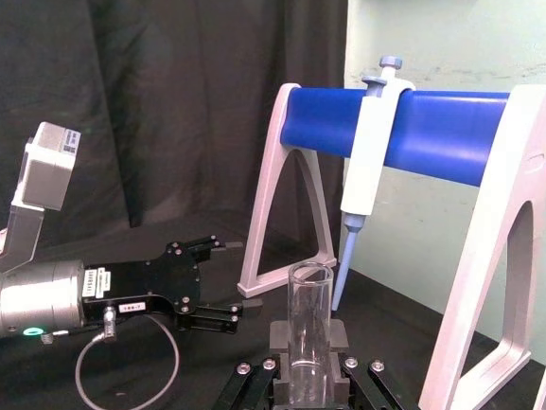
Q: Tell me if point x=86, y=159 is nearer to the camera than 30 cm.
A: No.
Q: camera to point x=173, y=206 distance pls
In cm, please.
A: 80.2 cm.
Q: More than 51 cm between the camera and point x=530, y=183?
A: No.
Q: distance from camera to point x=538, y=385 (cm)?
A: 35.4 cm.
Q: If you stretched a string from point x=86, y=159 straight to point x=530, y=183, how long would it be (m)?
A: 0.656 m.
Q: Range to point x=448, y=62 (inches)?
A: 26.8 in.
